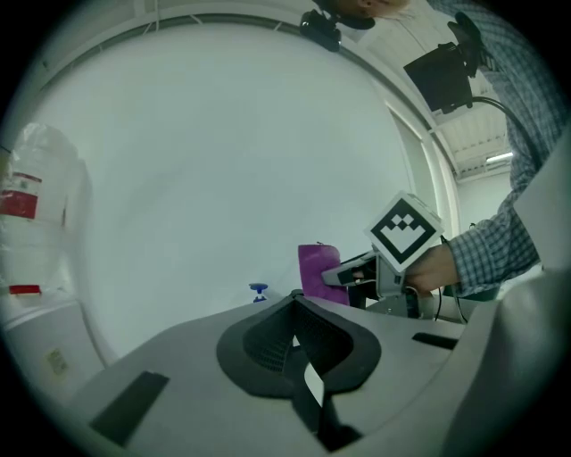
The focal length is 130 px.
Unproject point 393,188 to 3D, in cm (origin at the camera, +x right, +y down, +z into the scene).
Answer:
(53.6, -20.0, 56.6)

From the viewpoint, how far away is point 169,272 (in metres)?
0.246

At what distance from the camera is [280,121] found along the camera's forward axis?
0.384 metres

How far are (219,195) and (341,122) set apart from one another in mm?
595

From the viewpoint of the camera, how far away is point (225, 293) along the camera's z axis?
28.5 centimetres

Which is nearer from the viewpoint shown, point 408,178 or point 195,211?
point 195,211

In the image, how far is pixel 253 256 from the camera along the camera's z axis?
0.319m

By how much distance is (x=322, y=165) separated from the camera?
0.418m

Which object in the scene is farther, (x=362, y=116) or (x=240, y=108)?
(x=362, y=116)

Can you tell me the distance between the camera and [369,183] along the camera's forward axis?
497 millimetres

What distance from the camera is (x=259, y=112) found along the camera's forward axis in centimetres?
36.2

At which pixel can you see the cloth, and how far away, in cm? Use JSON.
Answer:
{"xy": [316, 268], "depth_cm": 24.8}

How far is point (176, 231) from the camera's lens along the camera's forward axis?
26.3cm

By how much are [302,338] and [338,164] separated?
508 millimetres

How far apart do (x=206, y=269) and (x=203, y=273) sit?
0.013m

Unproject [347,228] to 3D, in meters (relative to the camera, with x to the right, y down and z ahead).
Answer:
(0.201, 0.000, 0.426)

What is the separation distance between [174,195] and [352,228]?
20.97 inches

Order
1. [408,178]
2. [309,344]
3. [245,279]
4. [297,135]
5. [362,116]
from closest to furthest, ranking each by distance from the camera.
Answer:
[309,344]
[245,279]
[297,135]
[362,116]
[408,178]
